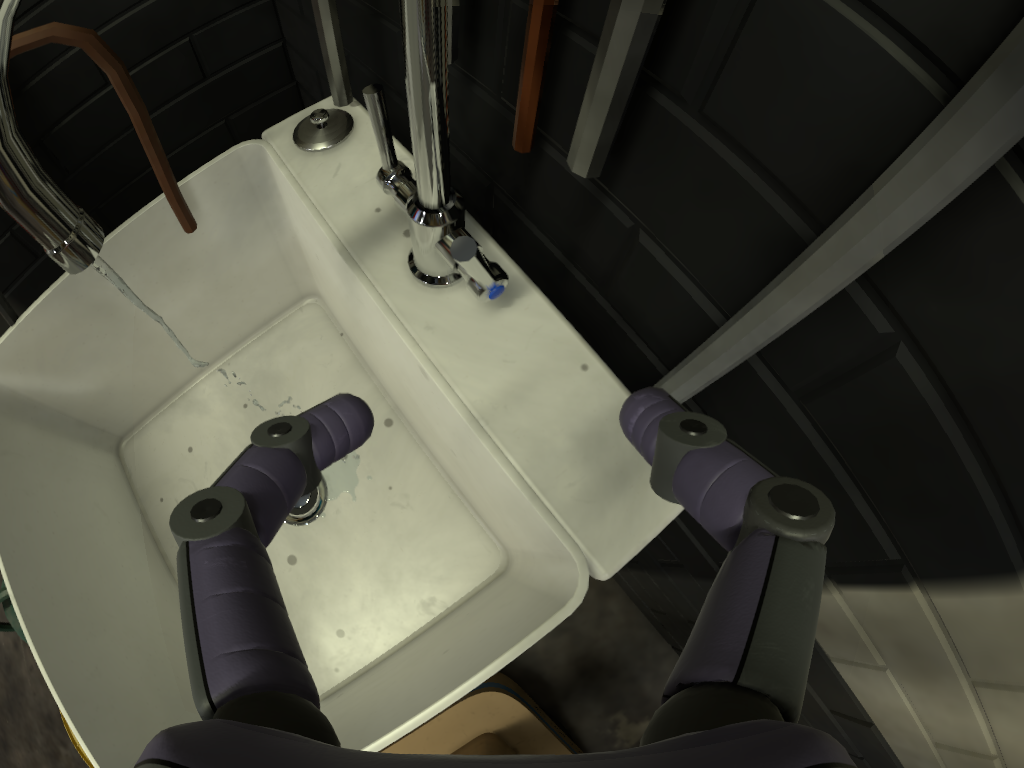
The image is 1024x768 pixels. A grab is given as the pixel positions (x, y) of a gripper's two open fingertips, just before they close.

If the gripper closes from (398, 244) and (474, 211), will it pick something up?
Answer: Yes

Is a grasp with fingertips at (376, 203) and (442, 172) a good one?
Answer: No

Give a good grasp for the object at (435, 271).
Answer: [[382, 251], [499, 229]]

